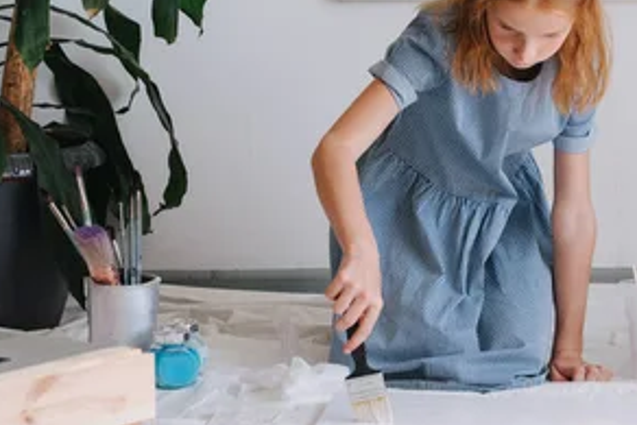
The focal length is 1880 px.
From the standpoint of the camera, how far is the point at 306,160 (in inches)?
145

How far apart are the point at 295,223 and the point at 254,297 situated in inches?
10.2

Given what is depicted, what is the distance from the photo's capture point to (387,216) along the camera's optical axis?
277cm

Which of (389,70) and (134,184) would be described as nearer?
(389,70)

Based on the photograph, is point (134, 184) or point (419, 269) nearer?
point (419, 269)

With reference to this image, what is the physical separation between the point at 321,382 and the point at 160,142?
3.90ft

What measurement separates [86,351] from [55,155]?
1.19 meters

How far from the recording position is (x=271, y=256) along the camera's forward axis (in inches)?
147

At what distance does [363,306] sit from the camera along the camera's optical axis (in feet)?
7.64

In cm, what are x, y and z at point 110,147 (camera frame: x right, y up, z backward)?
(-36, 11, -332)

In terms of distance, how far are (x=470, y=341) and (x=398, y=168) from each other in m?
0.28

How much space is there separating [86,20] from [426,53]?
92 centimetres

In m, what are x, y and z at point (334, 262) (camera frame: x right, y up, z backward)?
(0.02, -0.08, -2.85)

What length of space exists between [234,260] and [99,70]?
454 millimetres

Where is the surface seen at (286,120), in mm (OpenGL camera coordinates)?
(-61, 179, -3682)

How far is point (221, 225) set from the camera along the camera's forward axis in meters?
3.73

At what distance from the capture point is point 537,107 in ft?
8.71

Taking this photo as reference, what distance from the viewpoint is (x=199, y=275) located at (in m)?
3.73

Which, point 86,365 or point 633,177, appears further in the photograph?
point 633,177

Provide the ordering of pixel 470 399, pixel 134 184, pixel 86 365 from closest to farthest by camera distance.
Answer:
pixel 86 365, pixel 470 399, pixel 134 184

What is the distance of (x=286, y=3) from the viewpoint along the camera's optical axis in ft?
12.0

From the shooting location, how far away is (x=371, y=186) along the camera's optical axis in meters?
2.77

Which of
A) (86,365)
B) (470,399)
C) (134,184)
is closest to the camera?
(86,365)
